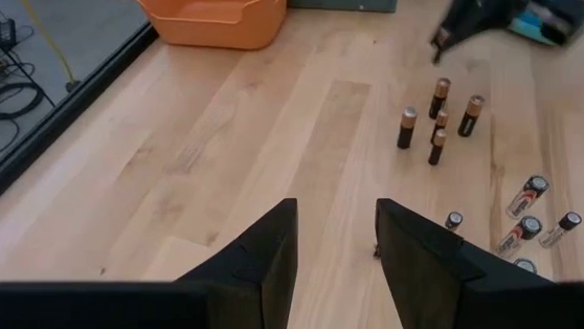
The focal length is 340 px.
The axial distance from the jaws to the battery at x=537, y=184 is 14.5 centimeters.
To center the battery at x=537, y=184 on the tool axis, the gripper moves 16.9 centimeters to the right and 5.4 centimeters down.
